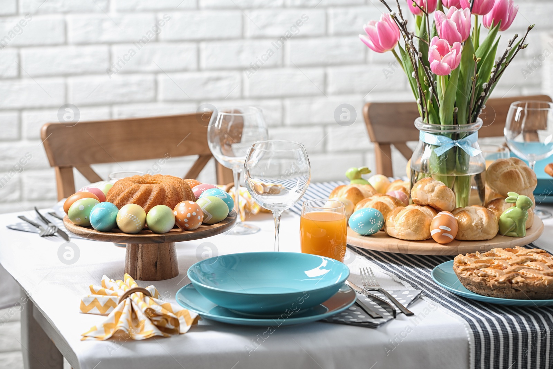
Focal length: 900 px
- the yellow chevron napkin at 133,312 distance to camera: 1.28m
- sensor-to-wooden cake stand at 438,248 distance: 1.55m
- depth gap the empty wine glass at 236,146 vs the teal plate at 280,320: 0.54m
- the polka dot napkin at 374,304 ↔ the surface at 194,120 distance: 1.18m
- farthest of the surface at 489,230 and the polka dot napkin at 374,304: the surface at 489,230
